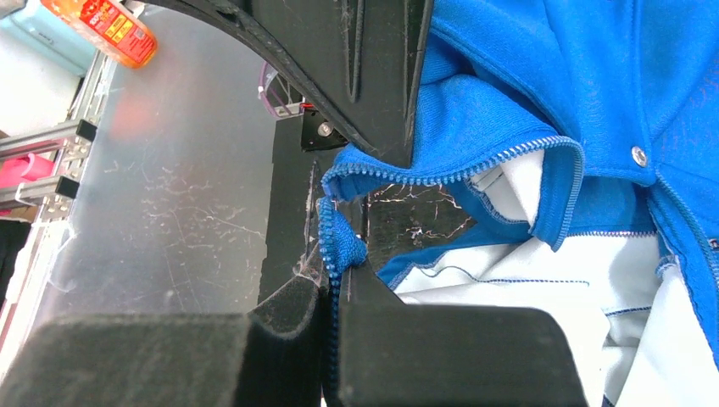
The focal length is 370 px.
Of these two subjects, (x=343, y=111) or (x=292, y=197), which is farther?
(x=292, y=197)

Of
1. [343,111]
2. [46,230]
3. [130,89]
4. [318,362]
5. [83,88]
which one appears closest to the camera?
[318,362]

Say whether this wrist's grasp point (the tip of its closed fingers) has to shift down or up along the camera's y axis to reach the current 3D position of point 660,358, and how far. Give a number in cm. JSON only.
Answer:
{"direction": "down", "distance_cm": 7.3}

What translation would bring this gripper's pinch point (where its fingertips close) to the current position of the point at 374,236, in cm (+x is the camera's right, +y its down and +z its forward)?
(2.3, 1.4, 23.8)

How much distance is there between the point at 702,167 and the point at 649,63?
0.267ft

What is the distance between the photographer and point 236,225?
1.496 ft

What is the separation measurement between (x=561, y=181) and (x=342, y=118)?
121 millimetres

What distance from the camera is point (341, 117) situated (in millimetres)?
128

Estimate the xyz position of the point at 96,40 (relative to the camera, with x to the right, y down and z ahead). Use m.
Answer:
(-0.429, -0.271, 0.590)

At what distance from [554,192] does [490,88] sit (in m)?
0.076

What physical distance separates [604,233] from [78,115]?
2.745 ft

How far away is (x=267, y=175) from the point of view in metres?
0.466

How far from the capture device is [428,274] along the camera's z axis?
1.099 ft

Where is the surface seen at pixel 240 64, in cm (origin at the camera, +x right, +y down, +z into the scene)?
(-18.4, -22.0, 56.3)

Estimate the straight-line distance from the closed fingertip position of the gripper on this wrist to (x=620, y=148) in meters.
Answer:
0.182

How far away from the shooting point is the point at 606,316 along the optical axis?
26.0 centimetres

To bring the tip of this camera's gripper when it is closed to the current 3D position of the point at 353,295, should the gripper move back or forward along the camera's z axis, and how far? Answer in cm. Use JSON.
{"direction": "back", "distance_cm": 6.1}

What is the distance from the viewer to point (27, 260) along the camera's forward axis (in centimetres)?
58.0

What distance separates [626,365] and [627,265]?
69 millimetres

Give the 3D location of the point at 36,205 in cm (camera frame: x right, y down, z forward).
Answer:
(-54.7, -0.3, 61.4)

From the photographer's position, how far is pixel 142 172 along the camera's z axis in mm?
556

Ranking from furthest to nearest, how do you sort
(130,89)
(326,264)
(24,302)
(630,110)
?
(130,89)
(24,302)
(630,110)
(326,264)

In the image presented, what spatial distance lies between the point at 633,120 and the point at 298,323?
0.816ft

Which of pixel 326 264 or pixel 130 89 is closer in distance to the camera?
pixel 326 264

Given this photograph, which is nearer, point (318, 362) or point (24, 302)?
point (318, 362)

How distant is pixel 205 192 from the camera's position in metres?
0.495

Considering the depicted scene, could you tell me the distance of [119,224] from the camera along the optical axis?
53.5cm
